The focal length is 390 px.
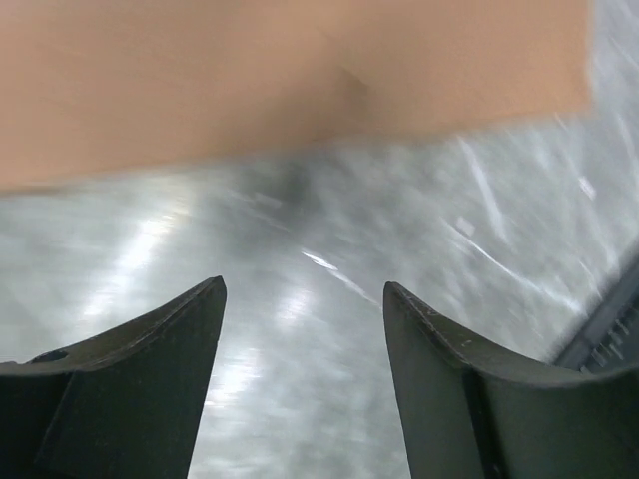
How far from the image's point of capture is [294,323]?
0.269 metres

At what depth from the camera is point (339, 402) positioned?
0.284 m

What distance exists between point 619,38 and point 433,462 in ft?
1.144

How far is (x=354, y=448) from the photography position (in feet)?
0.958

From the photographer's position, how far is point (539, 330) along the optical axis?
31.1cm

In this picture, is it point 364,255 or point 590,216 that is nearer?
point 364,255

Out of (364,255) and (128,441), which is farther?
(364,255)

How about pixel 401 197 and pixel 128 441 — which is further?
pixel 401 197

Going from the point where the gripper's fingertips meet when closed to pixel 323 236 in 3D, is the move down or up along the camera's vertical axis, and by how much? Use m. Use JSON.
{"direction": "up", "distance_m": 0.022}

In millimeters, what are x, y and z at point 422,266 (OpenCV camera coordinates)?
(76, 18, 282)

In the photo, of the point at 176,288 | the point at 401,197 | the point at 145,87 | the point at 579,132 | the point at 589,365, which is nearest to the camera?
the point at 145,87

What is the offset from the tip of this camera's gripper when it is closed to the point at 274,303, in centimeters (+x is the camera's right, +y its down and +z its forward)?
(-2.4, 2.4, 11.5)

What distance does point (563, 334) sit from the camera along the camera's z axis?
31.7 centimetres

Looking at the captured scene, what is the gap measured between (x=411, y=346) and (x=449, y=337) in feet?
0.055

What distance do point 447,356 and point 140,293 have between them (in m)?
0.218

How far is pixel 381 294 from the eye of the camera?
0.279 m

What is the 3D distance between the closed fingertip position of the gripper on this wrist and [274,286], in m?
0.116

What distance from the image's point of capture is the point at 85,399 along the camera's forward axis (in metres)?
0.063

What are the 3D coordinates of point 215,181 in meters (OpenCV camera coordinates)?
(-0.065, -0.038, 0.245)

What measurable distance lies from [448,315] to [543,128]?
15.6 centimetres

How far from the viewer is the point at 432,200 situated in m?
0.277

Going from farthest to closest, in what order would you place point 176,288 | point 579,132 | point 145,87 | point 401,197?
1. point 579,132
2. point 401,197
3. point 176,288
4. point 145,87

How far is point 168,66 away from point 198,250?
112 mm

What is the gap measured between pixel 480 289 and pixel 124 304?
0.250 m

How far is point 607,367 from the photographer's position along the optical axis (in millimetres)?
329

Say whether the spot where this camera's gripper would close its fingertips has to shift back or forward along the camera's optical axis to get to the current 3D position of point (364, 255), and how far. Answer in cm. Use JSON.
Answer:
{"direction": "forward", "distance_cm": 12.3}

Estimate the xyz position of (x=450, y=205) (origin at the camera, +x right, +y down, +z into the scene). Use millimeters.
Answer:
(95, -27, 280)
